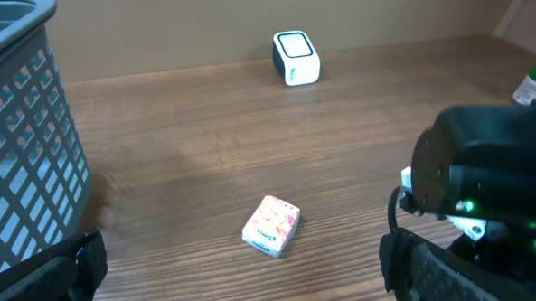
Where's the pink-and-white box at (269,228) relative to the claw, left or right?
right
Checking alignment with the basket at (23,165): does the arm go left or right?
left
distance from camera to the basket at (23,165)? Answer in millimeters.
roughly 277 mm
